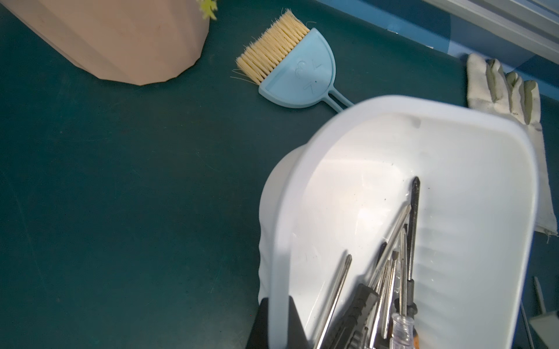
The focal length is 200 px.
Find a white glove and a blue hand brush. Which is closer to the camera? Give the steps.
White glove: pixel (507, 97), depth ≈ 27.4 cm
Blue hand brush: pixel (288, 62), depth ≈ 23.0 cm
Comparison: 23.0 < 27.4
Closer to the camera: blue hand brush
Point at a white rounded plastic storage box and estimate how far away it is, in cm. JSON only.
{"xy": [336, 188], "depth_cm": 15.3}
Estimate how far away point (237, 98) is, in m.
0.21
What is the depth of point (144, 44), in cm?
15.5
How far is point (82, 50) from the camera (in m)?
0.15
